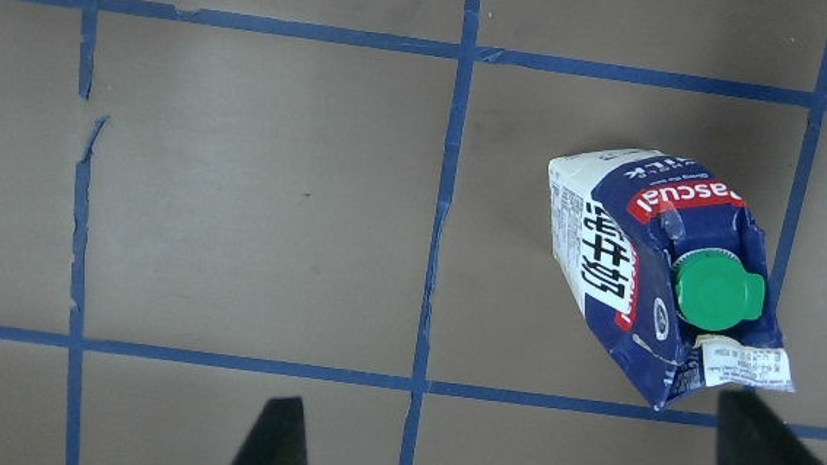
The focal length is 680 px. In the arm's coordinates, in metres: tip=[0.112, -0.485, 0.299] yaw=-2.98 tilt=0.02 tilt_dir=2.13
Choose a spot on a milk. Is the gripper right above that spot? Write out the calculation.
Milk: pixel (658, 267)
Where the gripper would land: (472, 193)
Error right in the image: about 0.072 m
Error up in the image: about -0.002 m
Image right, in the arm's axes = (cos(yaw), sin(yaw)) = (cos(-2.98), sin(-2.98)) = (-0.987, -0.161)
Image up, in the arm's axes = (-sin(yaw), cos(yaw)) = (0.161, -0.987)
Move = error right * image right + error up * image up = 0.072 * (-0.987, -0.161) + (-0.002) * (0.161, -0.987) = (-0.071, -0.010) m
New position = tip + move = (0.112, -0.485) + (-0.071, -0.010) = (0.041, -0.495) m
Distance to move = sqrt((-0.071)^2 + (-0.010)^2) = 0.072 m
Lined up (within 0.02 m)? 0.072 >= 0.02, so no
